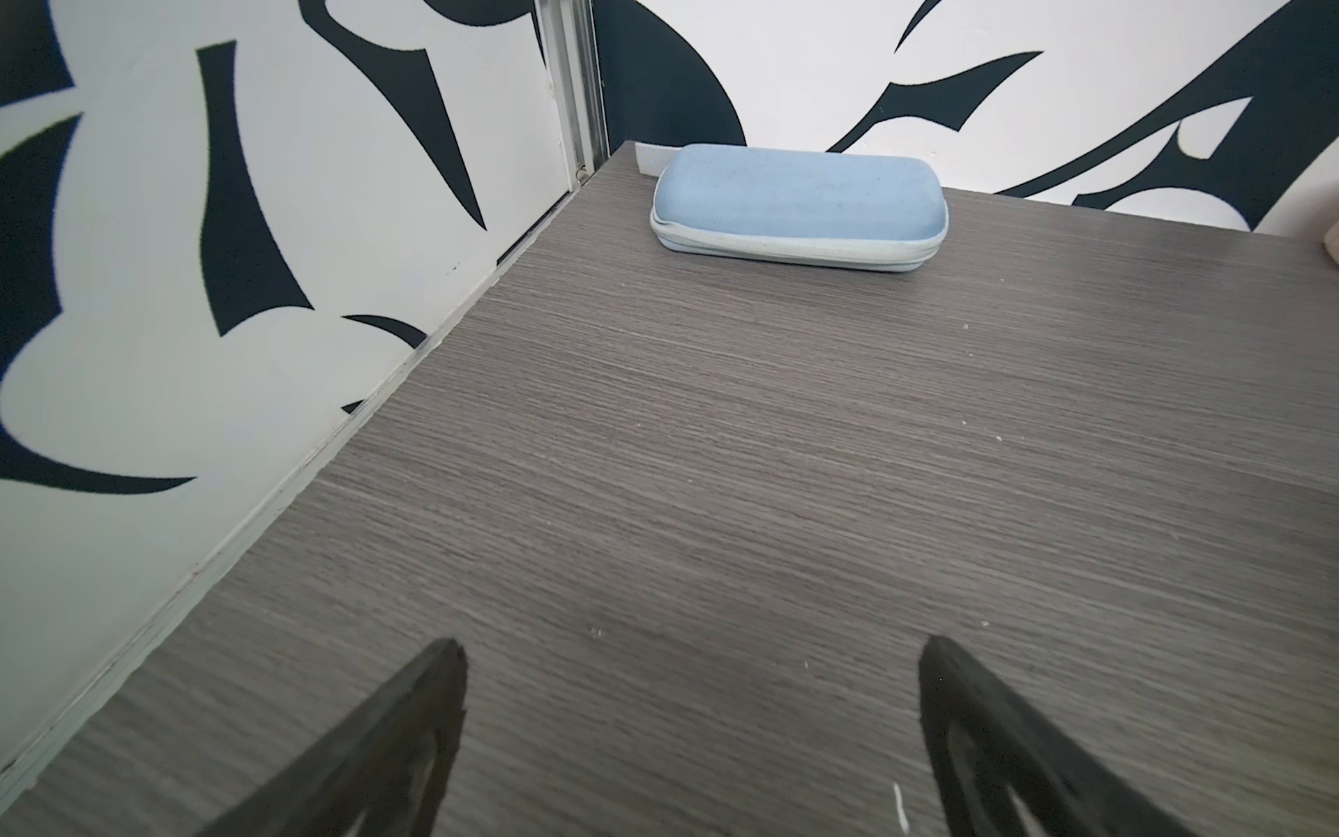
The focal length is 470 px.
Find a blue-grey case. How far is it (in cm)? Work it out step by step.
Position in the image: (797, 199)
Edge pixels: (652, 198), (949, 218)
Apparent span = sqrt((949 - 652)**2 + (218 - 198)**2) = 298 px
Physical span ~ 17.4 cm
Depth = focal length * physical span / apparent span = 470 * 17.4 / 298 = 27.4 cm
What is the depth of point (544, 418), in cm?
22.5
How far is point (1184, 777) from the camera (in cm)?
13.5
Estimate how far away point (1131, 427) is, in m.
0.22
